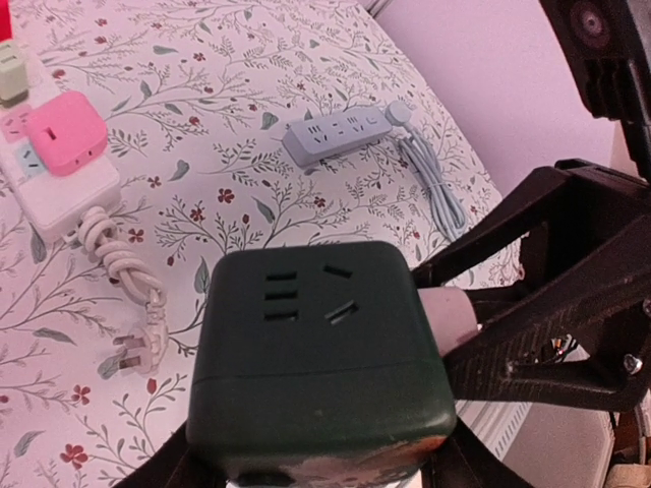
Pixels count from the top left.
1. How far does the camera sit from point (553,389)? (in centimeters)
Approx. 8.1 cm.
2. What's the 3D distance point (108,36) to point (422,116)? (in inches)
Approx. 20.4 in.
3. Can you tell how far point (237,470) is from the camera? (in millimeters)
Approx. 60 mm.
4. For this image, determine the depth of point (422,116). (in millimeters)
Approx. 588 mm.
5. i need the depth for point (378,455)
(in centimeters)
Approx. 6.0 cm.
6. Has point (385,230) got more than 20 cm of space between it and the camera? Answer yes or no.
Yes.
